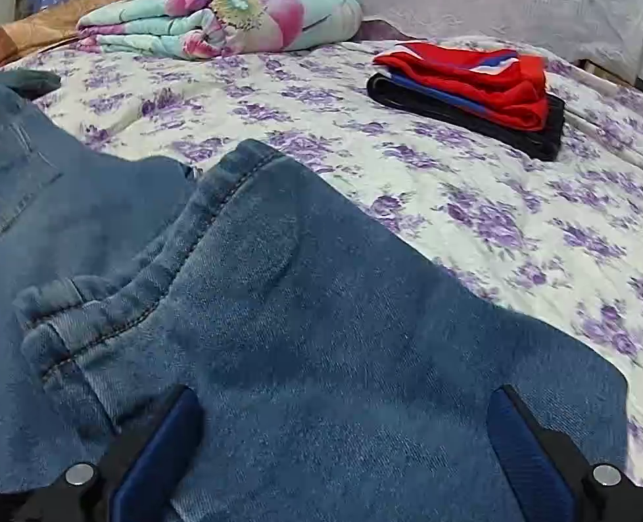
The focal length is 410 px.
**Question:** camera to the spot at pixel 23,303 distance pls
Options: 60 millimeters | 33 millimeters | 200 millimeters | 110 millimeters
**Answer:** 110 millimeters

**Question:** What's the camera depth reading for the floral quilt at 218,17?
Options: 783 millimeters | 313 millimeters | 198 millimeters | 495 millimeters
**Answer:** 495 millimeters

**Question:** How far does the spot at pixel 16,398 sit from the floral quilt at 218,17?
Options: 129 millimeters | 1177 millimeters | 563 millimeters | 269 millimeters
**Answer:** 563 millimeters

**Question:** what's the real distance the floral bedsheet at 507,217 to the spot at pixel 413,409
Options: 49 millimeters | 100 millimeters | 410 millimeters | 202 millimeters
**Answer:** 202 millimeters

**Question:** Which would the camera see as farther away: the floral bedsheet at 507,217 or the spot at pixel 436,20?
Options: the floral bedsheet at 507,217 | the spot at pixel 436,20
**Answer:** the spot at pixel 436,20

**Question:** Which would the camera see as farther away: the spot at pixel 203,455 or the spot at pixel 569,484?
Options: the spot at pixel 203,455 | the spot at pixel 569,484
**Answer:** the spot at pixel 203,455

**Question:** What distance separates the spot at pixel 23,303 from the spot at pixel 569,484?
Options: 163 millimeters | 92 millimeters | 52 millimeters | 30 millimeters
**Answer:** 163 millimeters

